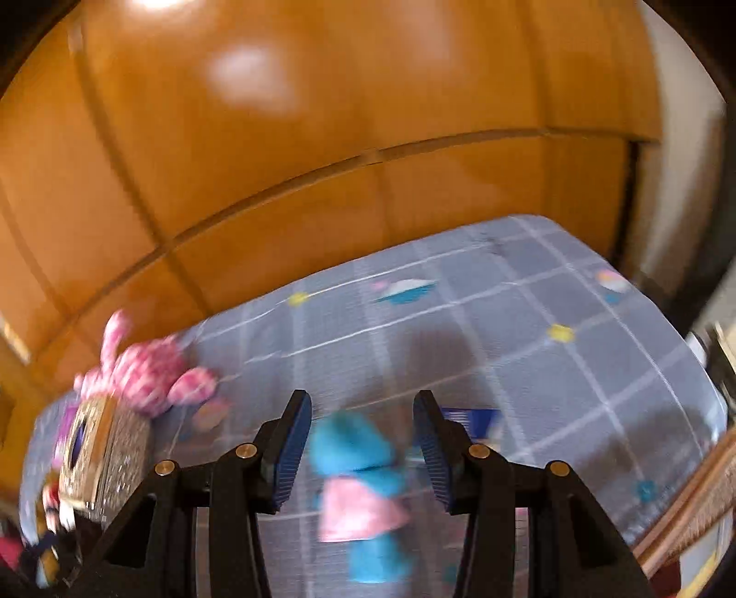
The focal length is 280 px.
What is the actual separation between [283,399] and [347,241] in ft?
0.986

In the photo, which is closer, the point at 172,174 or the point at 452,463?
the point at 452,463

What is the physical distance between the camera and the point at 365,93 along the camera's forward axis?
32.7 centimetres

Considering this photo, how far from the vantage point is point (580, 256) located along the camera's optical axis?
359 mm

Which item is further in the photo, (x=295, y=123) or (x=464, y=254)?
(x=464, y=254)

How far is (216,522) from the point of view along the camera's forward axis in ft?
0.154

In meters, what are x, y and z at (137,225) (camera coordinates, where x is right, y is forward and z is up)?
(-0.398, 0.363, 0.169)

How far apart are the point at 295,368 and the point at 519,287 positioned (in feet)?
1.062

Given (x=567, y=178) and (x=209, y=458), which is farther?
(x=567, y=178)

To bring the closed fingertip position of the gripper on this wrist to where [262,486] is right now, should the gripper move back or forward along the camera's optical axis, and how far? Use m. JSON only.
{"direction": "back", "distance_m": 0.063}

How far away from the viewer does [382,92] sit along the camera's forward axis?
33.0cm

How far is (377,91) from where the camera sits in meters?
0.328

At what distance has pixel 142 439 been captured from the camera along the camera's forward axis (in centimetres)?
27.7

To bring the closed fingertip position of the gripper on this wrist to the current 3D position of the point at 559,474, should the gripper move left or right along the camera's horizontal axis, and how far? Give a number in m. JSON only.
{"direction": "right", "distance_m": 0.055}

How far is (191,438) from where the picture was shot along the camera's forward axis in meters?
0.307

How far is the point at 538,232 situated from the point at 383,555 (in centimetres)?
52.8

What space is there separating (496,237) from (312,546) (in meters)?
0.513

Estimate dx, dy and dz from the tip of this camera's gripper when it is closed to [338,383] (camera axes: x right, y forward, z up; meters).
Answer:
(-0.028, 0.194, -0.036)

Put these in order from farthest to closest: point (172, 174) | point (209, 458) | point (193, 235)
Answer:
point (193, 235)
point (172, 174)
point (209, 458)

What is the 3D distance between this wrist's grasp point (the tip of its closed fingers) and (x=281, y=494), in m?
0.066

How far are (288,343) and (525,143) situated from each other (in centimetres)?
57.4

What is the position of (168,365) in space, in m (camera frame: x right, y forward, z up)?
(-0.286, 0.344, -0.067)

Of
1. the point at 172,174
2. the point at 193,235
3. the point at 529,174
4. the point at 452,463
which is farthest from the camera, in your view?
the point at 529,174

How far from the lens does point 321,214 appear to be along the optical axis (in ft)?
1.482

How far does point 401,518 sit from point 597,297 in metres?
0.371

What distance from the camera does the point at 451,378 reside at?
28.8cm

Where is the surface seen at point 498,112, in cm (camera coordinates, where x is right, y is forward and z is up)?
(24.8, 36.5, 37.9)
